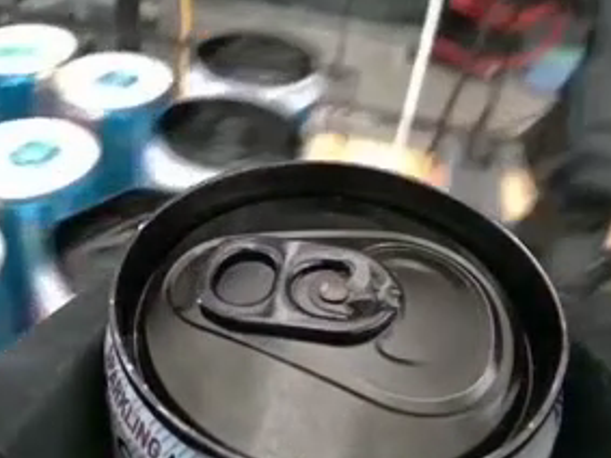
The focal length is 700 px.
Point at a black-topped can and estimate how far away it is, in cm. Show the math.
Pixel: (337, 346)
Edge pixels: (106, 364), (564, 364)
Span in the image = 564 − 106 = 458 px
Actual span ≈ 5.2 cm
Distance = focal length × actual span / span in the image = 700 × 5.2 / 458 = 7.9 cm
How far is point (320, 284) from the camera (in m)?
0.086
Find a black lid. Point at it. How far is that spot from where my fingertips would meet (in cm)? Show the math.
Where the fingertips would meet: at (295, 305), depth ≈ 11.0 cm
Black lid: at (221, 132), depth ≈ 24.1 cm
Forward = object depth − fingertip depth = 24.1 − 11.0 = 13.1 cm
Right of the fingertips ≈ -1.3 cm
Down from the fingertips ≈ -3.6 cm
Total distance = √(forward² + right² + down²) = √(13.1² + (-1.3)² + (-3.6)²) = 13.6 cm
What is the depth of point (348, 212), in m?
0.098
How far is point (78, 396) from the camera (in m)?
0.082
